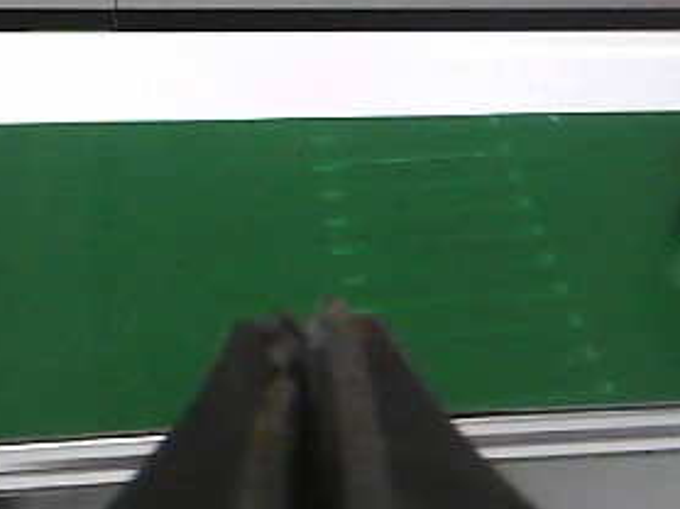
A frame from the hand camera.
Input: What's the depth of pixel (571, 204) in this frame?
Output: ~453 millimeters
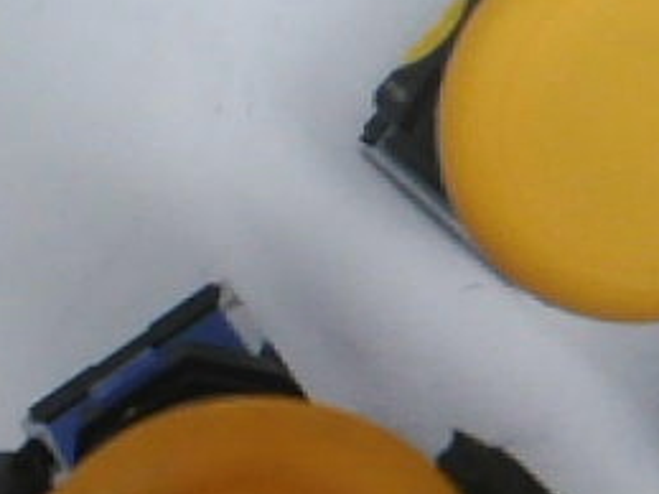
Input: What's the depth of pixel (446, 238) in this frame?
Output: ~196 millimeters
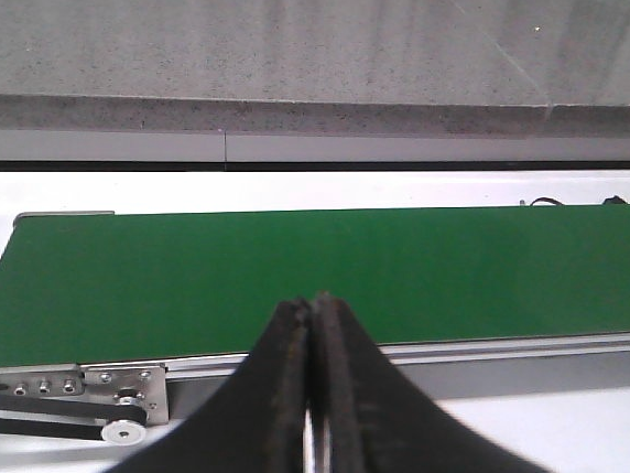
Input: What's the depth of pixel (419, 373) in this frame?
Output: ~446 millimeters
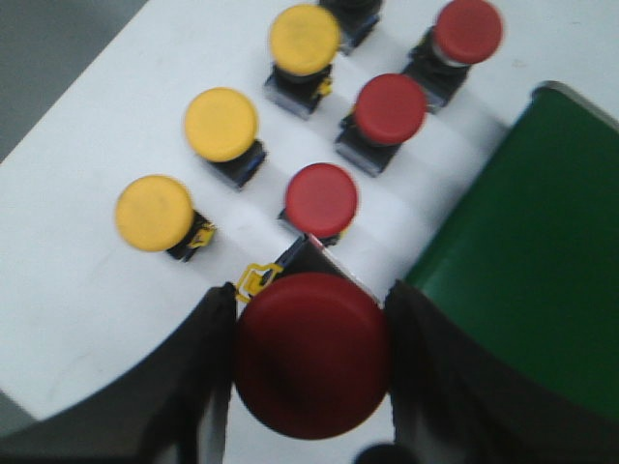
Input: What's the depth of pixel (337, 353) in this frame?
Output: ~112 millimeters
